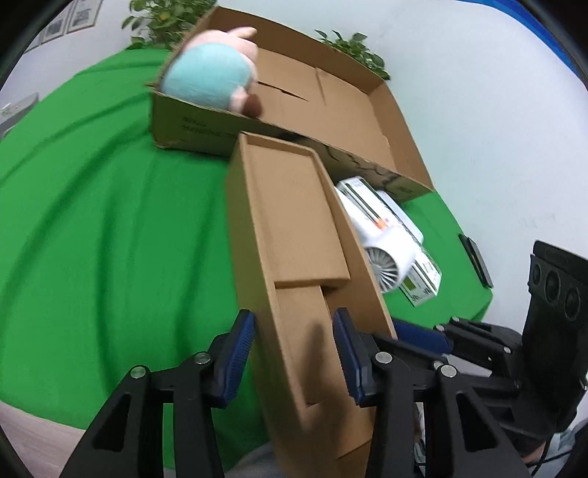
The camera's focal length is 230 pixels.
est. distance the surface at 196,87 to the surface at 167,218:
12 centimeters
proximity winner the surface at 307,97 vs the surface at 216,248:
the surface at 216,248
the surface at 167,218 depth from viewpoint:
18 centimeters
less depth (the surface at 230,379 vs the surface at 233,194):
the surface at 230,379
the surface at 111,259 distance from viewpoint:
13 centimeters
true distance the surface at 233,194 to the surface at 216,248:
5 centimeters
